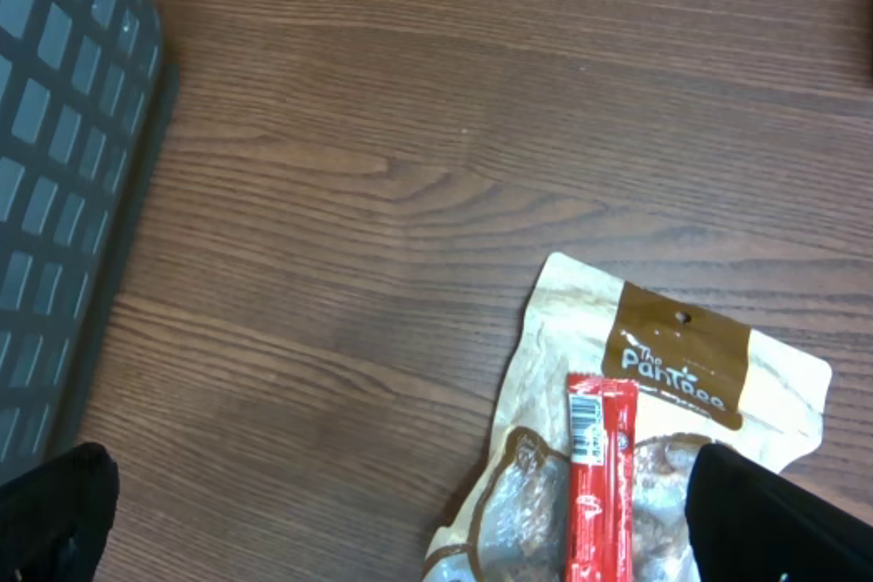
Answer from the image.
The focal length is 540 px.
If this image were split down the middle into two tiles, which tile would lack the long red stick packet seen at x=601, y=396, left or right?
left
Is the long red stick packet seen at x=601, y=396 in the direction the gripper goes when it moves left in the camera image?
no
